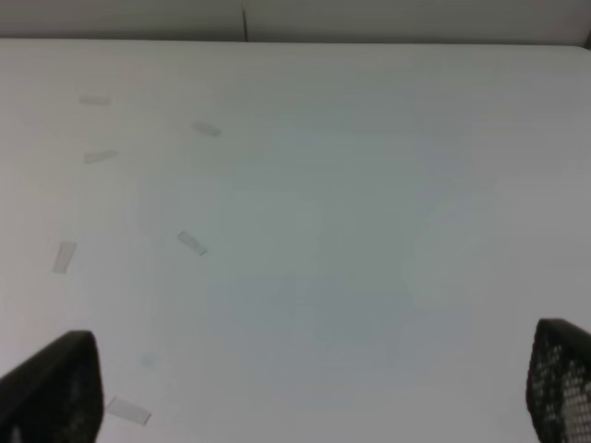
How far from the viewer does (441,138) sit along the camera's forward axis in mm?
556

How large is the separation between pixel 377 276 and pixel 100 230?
0.756 ft

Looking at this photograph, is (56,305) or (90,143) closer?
(56,305)

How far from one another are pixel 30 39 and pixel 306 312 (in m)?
0.485

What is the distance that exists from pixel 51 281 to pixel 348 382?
0.782 feet

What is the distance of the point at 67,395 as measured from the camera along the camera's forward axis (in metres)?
0.111

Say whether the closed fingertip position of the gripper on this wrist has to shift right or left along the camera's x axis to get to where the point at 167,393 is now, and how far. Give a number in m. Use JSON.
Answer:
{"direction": "left", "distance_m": 0.089}

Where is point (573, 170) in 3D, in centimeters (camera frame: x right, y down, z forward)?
(25.7, -4.8, 52.8)

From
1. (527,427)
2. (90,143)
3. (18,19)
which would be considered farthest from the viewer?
(18,19)

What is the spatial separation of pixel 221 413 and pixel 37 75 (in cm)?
43.7

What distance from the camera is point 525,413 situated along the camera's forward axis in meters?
0.371

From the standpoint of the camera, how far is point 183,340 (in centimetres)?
40.3

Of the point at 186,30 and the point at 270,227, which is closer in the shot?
the point at 270,227

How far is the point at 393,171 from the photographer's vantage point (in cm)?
52.6

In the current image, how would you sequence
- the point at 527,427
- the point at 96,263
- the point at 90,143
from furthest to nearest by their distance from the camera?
the point at 90,143, the point at 96,263, the point at 527,427

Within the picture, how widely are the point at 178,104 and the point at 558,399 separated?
1.725 ft

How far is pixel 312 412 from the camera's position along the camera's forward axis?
0.375 meters

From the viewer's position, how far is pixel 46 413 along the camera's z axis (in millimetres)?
103

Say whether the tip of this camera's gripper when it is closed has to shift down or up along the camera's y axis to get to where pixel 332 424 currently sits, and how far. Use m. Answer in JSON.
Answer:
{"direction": "down", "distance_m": 0.102}

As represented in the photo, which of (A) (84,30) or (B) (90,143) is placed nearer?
(B) (90,143)

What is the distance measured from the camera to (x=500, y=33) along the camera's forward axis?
2.212ft

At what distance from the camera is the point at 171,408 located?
373 mm

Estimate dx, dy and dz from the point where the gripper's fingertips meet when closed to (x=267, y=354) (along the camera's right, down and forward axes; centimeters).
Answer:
(-2.4, 6.5, 28.0)

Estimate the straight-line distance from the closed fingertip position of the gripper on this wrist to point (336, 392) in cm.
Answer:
27.8

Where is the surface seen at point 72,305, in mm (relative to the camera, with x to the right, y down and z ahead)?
(-167, 62, 421)

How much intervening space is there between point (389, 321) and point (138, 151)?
284mm

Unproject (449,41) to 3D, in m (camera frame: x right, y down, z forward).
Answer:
(0.183, -0.217, 0.683)
